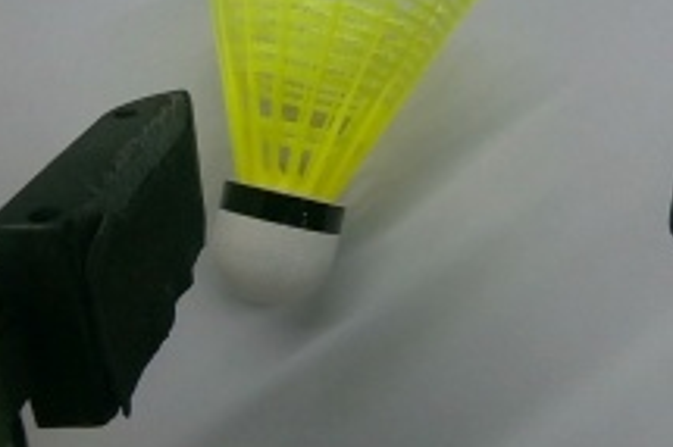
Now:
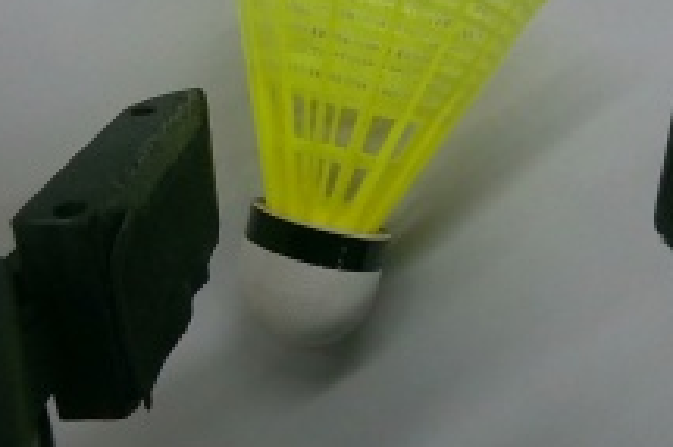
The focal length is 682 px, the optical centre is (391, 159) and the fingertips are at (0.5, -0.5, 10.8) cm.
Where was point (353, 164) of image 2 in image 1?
[309, 137]
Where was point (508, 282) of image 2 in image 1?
[455, 256]
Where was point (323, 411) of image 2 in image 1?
[290, 373]
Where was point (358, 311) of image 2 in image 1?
[320, 270]
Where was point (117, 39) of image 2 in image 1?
[111, 58]
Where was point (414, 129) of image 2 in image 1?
[359, 107]
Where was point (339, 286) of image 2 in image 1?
[303, 244]
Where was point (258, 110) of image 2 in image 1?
[228, 95]
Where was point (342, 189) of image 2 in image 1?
[301, 159]
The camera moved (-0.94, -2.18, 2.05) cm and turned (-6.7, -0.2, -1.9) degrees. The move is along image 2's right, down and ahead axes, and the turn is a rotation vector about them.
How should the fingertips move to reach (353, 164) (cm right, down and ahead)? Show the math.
Same point in image 1: (309, 137)
Lens distortion: small
Without the rotation = (309, 137) rotated by (6.7, 0.2, 1.9) degrees = (313, 54)
Shift in y = 54 - 164 = -110 px
Pixels from centre = 54 - 159 = -105 px
Depth = (focal length * move down - pixels from centre * move ahead) / shift = (682 * (-2.18) - (-105) * 2.05) / (-110) = (-1486.76 - (-215.25)) / (-110) = -1271.51 / (-110) = 11.6 cm
Right of the camera = (x - centre x) * depth / focal length = (353 - 391) * 11.6 / 682 = -0.6 cm
Down from the camera = (y - centre y) * depth / focal length = (164 - 159) * 11.6 / 682 = 0.1 cm
From the fingertips = (right, down, depth) - fingertips = (-0.6, 0.1, 11.6) - (0.5, -0.5, 10.8) = (-1.1, 0.6, 0.8) cm
Between the fingers? maybe
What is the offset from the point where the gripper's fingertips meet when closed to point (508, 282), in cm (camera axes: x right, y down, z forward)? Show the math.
Same point in image 1: (455, 256)
Lens distortion: small
Without the rotation = (455, 256) rotated by (6.7, 0.2, 1.9) degrees = (455, 178)
Shift in y = 178 - 282 = -104 px
Pixels from centre = 178 - 159 = 19 px
Depth = (focal length * move down - pixels from centre * move ahead) / shift = (682 * (-2.18) - 19 * 2.05) / (-104) = (-1486.76 - 38.95) / (-104) = -1525.71 / (-104) = 14.7 cm
Right of the camera = (x - centre x) * depth / focal length = (508 - 391) * 14.7 / 682 = 2.5 cm
Down from the camera = (y - centre y) * depth / focal length = (282 - 159) * 14.7 / 682 = 2.7 cm
From the fingertips = (right, down, depth) - fingertips = (2.5, 2.7, 14.7) - (0.5, -0.5, 10.8) = (2.0, 3.2, 3.9) cm
Between the fingers? no
